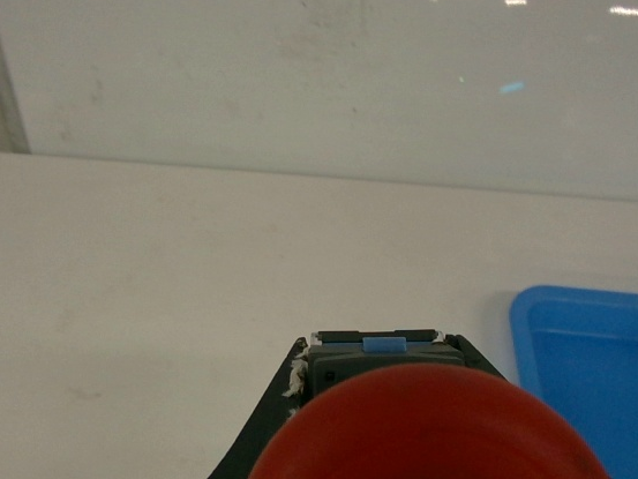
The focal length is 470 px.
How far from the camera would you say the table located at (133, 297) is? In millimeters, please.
389 millimeters
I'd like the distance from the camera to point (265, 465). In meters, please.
0.062 meters
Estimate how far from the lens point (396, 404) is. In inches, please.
2.6 inches
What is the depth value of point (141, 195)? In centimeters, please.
47.4 centimeters
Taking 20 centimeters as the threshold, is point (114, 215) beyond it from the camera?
Yep
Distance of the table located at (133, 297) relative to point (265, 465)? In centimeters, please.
35.8 centimeters
